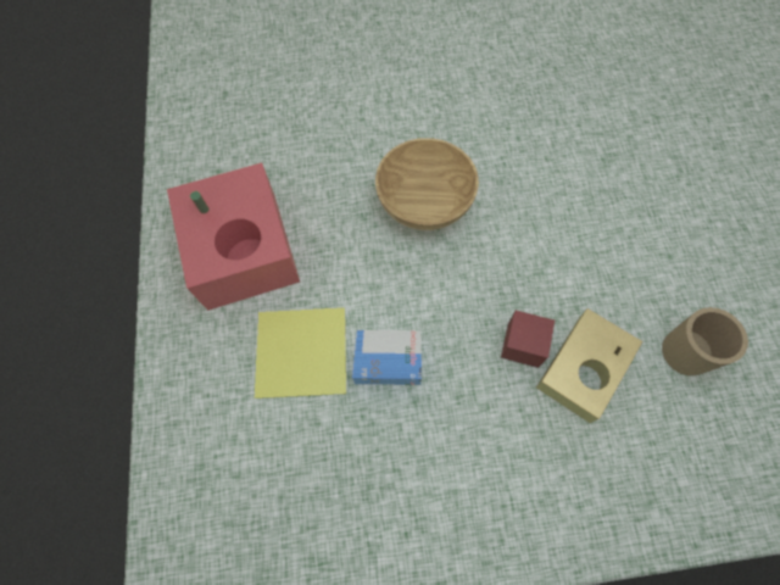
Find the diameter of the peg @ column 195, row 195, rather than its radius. 0.9 cm
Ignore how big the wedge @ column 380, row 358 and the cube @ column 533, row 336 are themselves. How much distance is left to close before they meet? 7.0 cm
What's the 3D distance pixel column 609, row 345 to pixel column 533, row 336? 6.7 cm
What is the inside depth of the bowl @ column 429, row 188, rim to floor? 3.2 cm
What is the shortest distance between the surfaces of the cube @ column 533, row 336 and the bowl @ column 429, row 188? 9.9 cm
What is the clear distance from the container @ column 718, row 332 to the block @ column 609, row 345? 2.4 cm
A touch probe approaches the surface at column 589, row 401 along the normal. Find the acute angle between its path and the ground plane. 89 deg
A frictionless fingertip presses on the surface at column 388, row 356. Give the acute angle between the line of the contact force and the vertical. 25 deg
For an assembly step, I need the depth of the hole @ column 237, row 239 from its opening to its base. 3.8 cm
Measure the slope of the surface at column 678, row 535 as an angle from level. 0 deg
